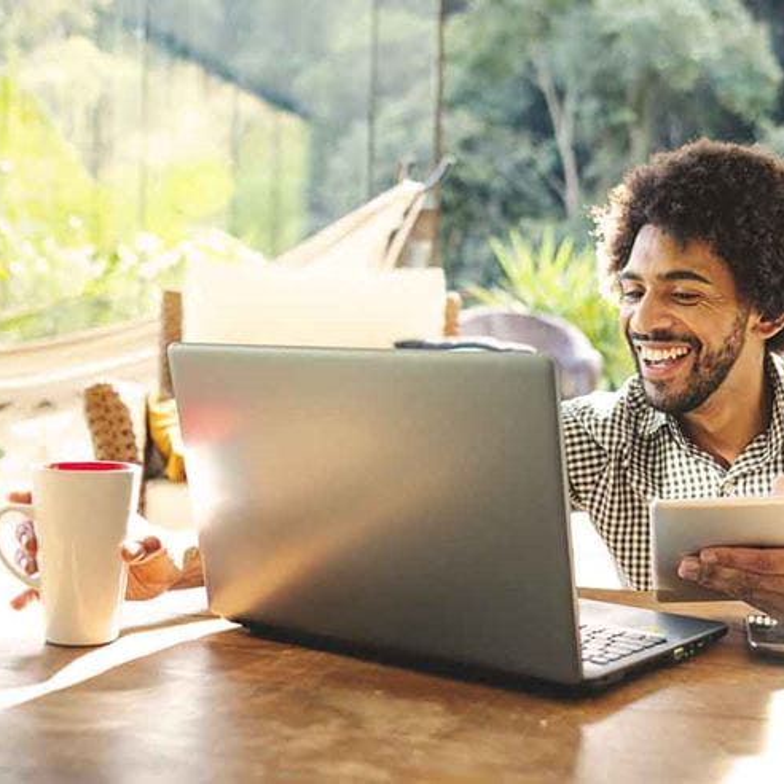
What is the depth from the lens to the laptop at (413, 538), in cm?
77.7
